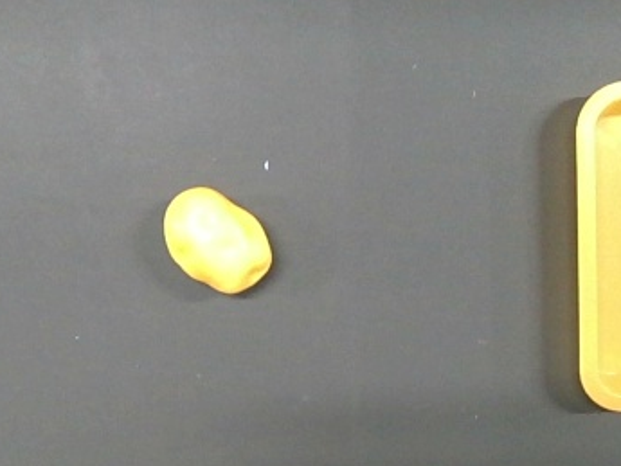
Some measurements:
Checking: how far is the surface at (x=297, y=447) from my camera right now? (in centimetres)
roughly 59.8 centimetres
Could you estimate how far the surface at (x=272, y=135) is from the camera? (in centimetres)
roughly 58.7 centimetres
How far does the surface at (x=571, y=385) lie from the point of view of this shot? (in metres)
roughly 0.618 metres
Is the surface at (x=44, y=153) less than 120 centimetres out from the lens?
yes
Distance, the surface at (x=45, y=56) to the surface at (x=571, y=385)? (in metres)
roughly 0.522 metres
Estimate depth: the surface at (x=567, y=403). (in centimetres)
roughly 61.9 centimetres
